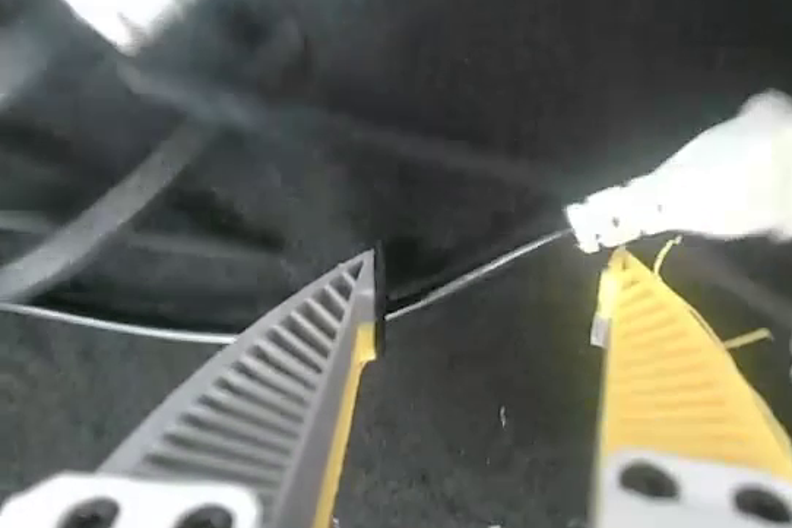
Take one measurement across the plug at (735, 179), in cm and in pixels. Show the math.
Actual size ≈ 2.2 cm
Opposite edges: (707, 131), (767, 234)
Size in the image = sqrt((767 - 707)^2 + (234 - 131)^2) = 119 px
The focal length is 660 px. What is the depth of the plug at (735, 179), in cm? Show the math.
Depth = focal length * actual size / size in the image = 660 * 2.2 / 119 = 12.2 cm
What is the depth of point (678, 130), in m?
0.12
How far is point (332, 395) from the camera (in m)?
0.10
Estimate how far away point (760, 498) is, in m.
0.07
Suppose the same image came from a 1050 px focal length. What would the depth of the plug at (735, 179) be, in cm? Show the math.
Depth = focal length * actual size / size in the image = 1050 * 2.2 / 119 = 19.4 cm
